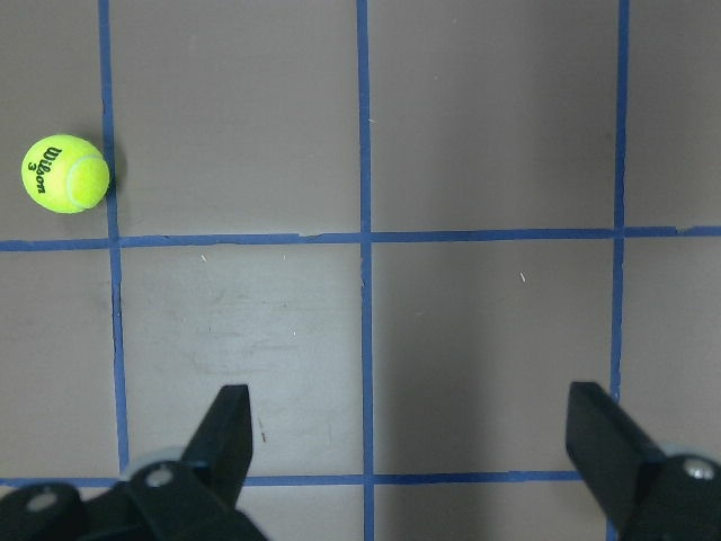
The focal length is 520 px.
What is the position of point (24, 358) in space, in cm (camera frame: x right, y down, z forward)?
(-32.7, 8.3, 50.2)

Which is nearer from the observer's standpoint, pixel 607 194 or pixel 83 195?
pixel 83 195

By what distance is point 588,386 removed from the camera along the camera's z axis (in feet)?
0.450

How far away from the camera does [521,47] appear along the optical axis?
498 millimetres

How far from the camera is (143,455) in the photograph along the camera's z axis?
50.3 cm

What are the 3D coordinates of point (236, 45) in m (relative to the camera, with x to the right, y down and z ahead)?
(-0.121, -0.215, 0.495)

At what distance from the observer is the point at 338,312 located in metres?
0.502

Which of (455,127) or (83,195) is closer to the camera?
(83,195)

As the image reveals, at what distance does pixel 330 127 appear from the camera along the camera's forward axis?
49.9cm

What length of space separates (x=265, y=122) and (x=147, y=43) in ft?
0.439

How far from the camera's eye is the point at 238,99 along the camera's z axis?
1.631ft

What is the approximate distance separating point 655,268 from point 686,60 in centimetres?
20.5

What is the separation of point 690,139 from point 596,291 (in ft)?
0.570

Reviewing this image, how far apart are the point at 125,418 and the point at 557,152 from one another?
1.600 ft

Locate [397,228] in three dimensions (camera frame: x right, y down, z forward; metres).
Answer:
(0.032, -0.043, 0.501)

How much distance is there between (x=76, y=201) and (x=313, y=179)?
0.684 feet

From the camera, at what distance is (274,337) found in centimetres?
50.3

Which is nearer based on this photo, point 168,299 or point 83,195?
point 83,195

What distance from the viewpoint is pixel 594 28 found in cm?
49.9

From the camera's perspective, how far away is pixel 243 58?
19.51 inches

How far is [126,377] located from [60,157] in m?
0.209
